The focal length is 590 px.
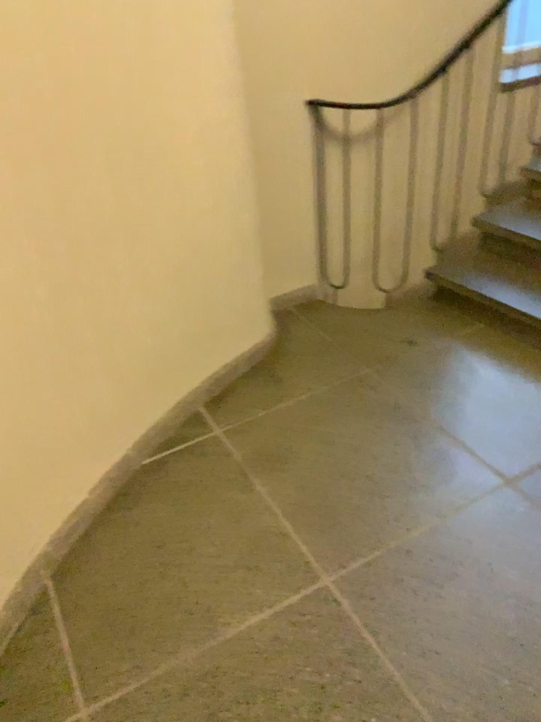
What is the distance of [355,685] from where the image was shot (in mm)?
1388

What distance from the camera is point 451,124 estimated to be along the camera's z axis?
2840mm

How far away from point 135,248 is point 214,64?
0.62 metres

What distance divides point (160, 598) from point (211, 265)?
43.4 inches

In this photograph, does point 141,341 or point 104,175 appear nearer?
point 104,175

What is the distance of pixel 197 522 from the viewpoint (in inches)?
72.2

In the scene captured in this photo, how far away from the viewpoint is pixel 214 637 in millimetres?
1511

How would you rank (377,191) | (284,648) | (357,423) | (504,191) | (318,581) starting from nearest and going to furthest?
(284,648) → (318,581) → (357,423) → (377,191) → (504,191)

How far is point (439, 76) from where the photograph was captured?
2668 millimetres

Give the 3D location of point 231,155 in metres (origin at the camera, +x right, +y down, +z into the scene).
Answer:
(-0.13, -0.67, 2.02)

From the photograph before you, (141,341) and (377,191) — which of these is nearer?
(141,341)

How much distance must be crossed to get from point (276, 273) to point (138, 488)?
1.19m

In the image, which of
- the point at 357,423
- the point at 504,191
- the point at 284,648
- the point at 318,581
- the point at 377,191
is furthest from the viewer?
the point at 504,191

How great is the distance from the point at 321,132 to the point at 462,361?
1134mm

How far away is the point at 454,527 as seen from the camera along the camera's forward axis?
5.73 ft

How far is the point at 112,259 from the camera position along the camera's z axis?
1.74 meters

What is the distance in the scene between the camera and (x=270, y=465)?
202cm

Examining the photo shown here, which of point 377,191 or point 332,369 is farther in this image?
point 377,191

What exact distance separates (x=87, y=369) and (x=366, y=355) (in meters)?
1.23

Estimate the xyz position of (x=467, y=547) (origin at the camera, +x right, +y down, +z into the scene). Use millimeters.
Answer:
(563, 550, 1685)

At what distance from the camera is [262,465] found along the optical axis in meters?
2.02

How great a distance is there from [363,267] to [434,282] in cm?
35

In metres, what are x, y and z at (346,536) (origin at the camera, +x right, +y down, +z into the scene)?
(0.23, 0.54, 1.75)
